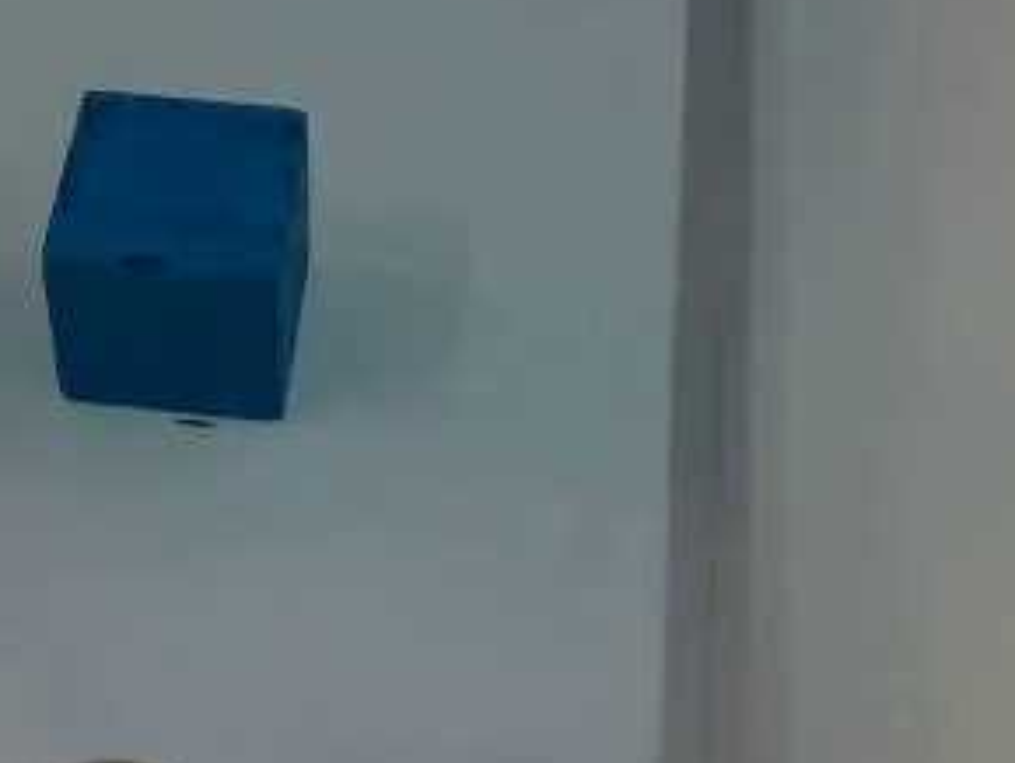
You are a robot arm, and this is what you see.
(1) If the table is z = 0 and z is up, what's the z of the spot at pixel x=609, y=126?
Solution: about 0.0cm
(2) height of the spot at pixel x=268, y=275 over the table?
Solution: about 5.2cm
